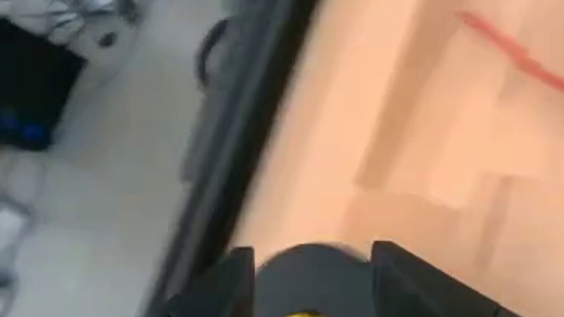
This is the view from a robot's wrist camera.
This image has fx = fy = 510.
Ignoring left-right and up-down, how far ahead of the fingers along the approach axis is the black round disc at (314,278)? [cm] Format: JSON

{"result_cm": 4.0}

